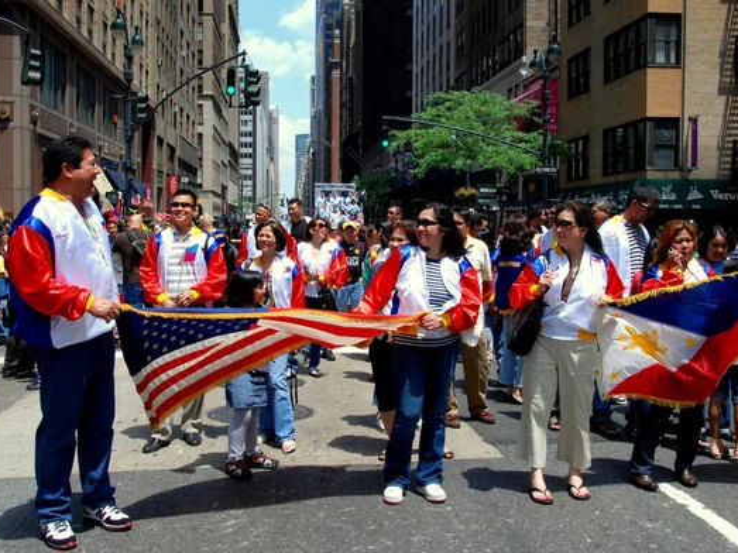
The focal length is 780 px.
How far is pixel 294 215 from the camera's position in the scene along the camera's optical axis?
450 inches

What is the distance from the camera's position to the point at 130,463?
19.8ft

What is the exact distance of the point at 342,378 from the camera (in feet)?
32.0

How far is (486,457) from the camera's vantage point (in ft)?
20.4

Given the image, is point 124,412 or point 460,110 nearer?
point 124,412

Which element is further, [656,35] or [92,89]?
[92,89]

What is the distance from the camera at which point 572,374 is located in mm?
5157

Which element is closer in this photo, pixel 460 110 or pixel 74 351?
pixel 74 351

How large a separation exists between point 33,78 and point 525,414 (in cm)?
1568

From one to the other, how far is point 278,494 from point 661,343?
9.28 ft

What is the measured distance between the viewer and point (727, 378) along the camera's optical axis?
6.24 metres

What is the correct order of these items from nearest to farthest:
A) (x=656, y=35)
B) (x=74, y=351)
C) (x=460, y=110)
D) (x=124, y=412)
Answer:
(x=74, y=351) < (x=124, y=412) < (x=656, y=35) < (x=460, y=110)

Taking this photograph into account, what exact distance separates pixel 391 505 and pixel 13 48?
27966 mm

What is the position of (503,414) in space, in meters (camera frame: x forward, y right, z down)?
(7.93, 1.37, 1.41)

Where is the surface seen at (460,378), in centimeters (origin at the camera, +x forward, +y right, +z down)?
(987, 116, 130)

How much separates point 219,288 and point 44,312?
2.37 m

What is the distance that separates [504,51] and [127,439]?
4319cm

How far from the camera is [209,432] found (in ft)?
22.9

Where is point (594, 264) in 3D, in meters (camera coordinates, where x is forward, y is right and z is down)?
(5.28, 1.54, -0.08)

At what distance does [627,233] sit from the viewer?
269 inches

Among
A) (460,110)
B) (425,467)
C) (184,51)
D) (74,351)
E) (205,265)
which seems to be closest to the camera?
(74,351)

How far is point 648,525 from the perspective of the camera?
4768mm

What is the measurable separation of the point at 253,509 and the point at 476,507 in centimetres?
143
